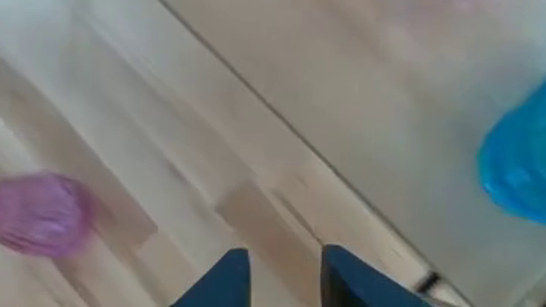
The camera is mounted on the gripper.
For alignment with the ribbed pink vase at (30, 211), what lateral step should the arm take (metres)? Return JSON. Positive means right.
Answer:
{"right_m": -0.16}
